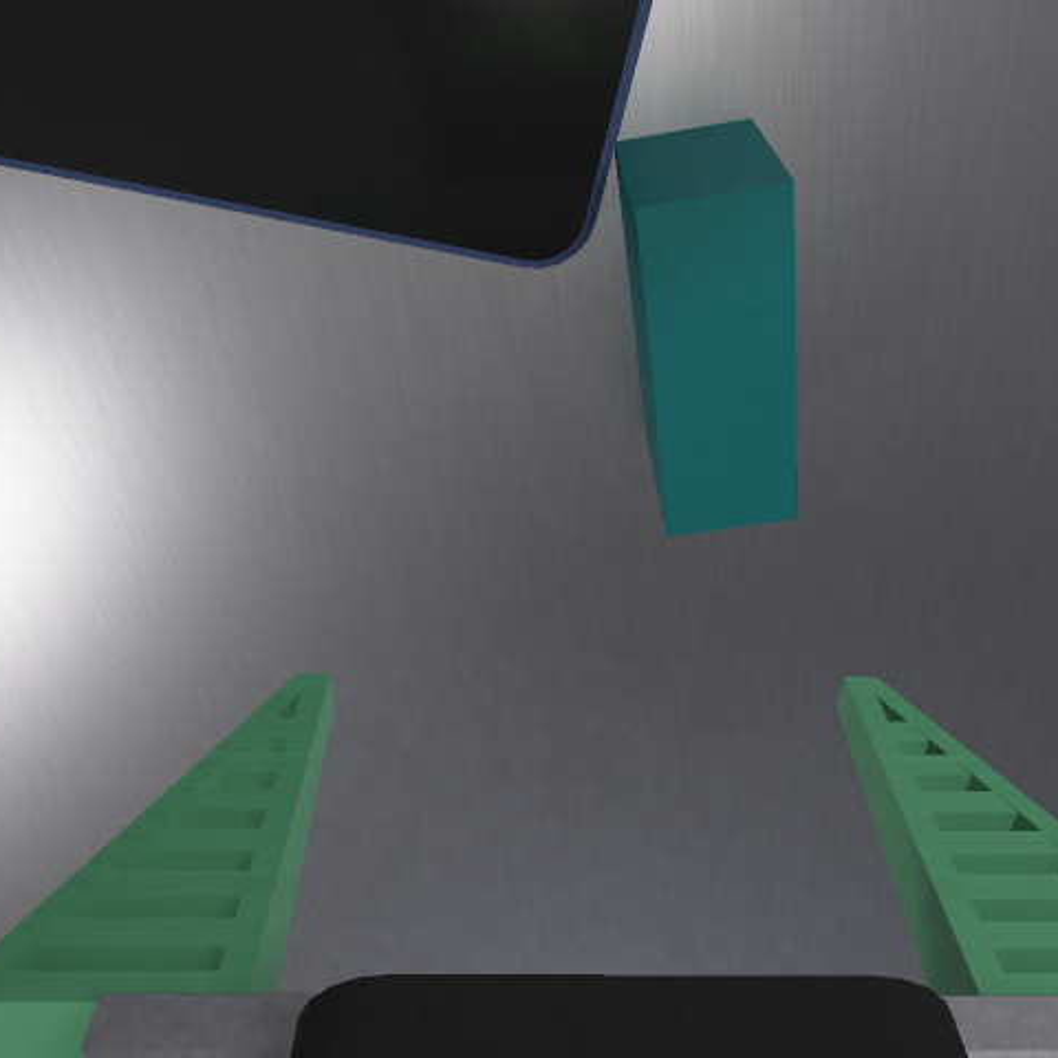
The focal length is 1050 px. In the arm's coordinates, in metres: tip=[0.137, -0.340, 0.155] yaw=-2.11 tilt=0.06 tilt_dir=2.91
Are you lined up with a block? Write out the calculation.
Block: pixel (715, 322)
Spot straight below the gripper: (562, 420)
Error right in the picture ~ 0.019 m
Error up in the picture ~ 0.035 m
Picture right, in the arm's axes = (cos(yaw), sin(yaw)) = (cos(-2.11), sin(-2.11)) = (-0.513, -0.858)
Picture up, in the arm's axes = (-sin(yaw), cos(yaw)) = (0.858, -0.513)
Move = error right * picture right + error up * picture up = 0.019 * (-0.513, -0.858) + 0.035 * (0.858, -0.513) = (0.020, -0.034) m
Target = tip + move = (0.137, -0.340) + (0.020, -0.034) = (0.157, -0.374) m
Distance to move = sqrt(0.020**2 + (-0.034)**2) = 0.039 m
Lined up (within 0.02 m)? 0.039 >= 0.02, so no
